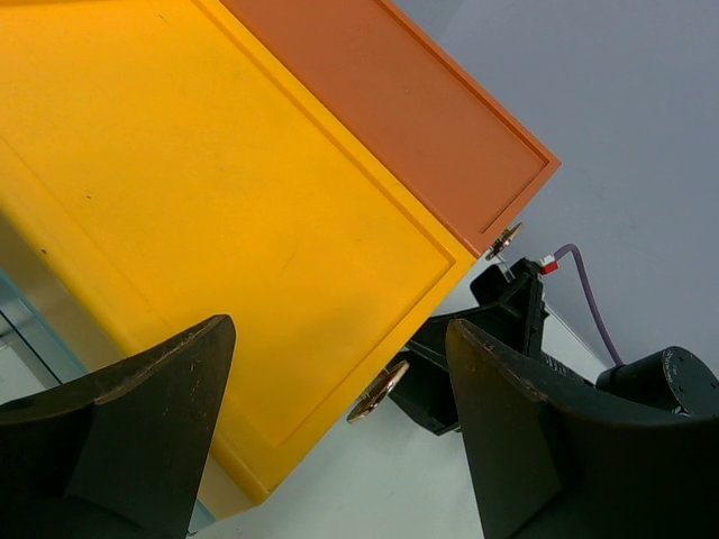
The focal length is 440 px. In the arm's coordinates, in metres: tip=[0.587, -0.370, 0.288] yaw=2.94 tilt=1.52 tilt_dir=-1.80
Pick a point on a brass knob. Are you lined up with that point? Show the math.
Brass knob: at (375, 395)
Spot straight below the gripper: (306, 358)
Offset right in the image ~ 0.037 m
Offset up in the image ~ -0.005 m
Image right, in the arm's axes = (cos(yaw), sin(yaw)) = (cos(2.94), sin(2.94)) = (-0.980, 0.200)
Image up, in the arm's axes = (-sin(yaw), cos(yaw)) = (-0.200, -0.980)
Move = offset right * image right + offset up * image up = 0.037 * (-0.980, 0.200) + (-0.005) * (-0.200, -0.980) = (-0.035, 0.012) m
Goal = tip + move = (0.587, -0.370) + (-0.035, 0.012) = (0.552, -0.358) m
Length of the move = sqrt((-0.035)**2 + 0.012**2) = 0.037 m
Lined up (within 0.02 m)? 0.037 >= 0.02, so no
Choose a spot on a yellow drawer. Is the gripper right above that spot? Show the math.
Yellow drawer: at (183, 185)
Spot straight below the gripper: (306, 358)
Offset right in the image ~ -0.061 m
Offset up in the image ~ 0.066 m
Image right, in the arm's axes = (cos(yaw), sin(yaw)) = (cos(2.94), sin(2.94)) = (-0.980, 0.200)
Image up, in the arm's axes = (-sin(yaw), cos(yaw)) = (-0.200, -0.980)
Move = offset right * image right + offset up * image up = -0.061 * (-0.980, 0.200) + 0.066 * (-0.200, -0.980) = (0.047, -0.077) m
Goal = tip + move = (0.587, -0.370) + (0.047, -0.077) = (0.634, -0.447) m
Length of the move = sqrt(0.047**2 + (-0.077)**2) = 0.090 m
Lined up (within 0.02 m)? 0.090 >= 0.02, so no
